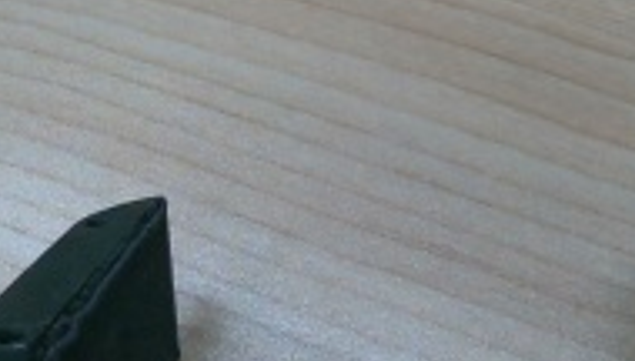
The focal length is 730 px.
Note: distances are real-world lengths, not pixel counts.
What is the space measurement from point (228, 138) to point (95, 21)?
1.46 inches

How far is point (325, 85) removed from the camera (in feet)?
0.416

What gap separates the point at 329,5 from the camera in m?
0.136

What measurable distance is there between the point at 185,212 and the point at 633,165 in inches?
2.84

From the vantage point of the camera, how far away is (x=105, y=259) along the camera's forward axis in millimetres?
74

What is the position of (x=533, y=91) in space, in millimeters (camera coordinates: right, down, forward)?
(37, -15, 123)

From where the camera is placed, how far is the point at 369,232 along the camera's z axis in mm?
112

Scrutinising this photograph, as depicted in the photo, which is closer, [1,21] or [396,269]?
[396,269]

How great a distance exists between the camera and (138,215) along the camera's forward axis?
0.084 metres

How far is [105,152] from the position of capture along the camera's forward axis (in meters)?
0.122

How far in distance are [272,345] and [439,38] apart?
63mm

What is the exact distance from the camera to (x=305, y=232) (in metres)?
0.113

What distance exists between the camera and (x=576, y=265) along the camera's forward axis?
107 mm

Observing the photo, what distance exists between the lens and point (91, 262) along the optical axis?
7.3 centimetres

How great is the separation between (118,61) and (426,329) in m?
0.072

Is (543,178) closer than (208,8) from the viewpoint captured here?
Yes

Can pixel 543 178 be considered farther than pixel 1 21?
No

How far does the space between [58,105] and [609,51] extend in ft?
0.317

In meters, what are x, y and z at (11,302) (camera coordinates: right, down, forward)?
(-0.027, 0.011, 0.067)

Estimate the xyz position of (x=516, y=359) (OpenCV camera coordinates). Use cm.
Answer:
(2.8, 2.5, 10.0)
